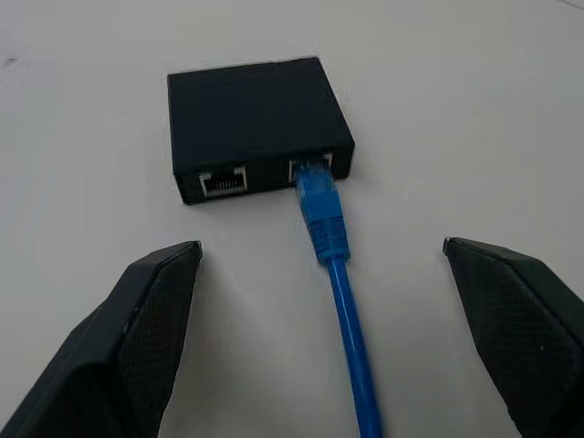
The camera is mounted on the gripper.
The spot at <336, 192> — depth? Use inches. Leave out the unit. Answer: 4.4
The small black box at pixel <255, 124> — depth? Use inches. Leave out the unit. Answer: 4.6
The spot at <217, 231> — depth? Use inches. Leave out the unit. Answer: 4.6
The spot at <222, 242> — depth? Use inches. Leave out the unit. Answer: 4.5
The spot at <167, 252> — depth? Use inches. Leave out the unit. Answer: 3.3
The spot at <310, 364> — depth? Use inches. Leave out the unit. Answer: 3.7
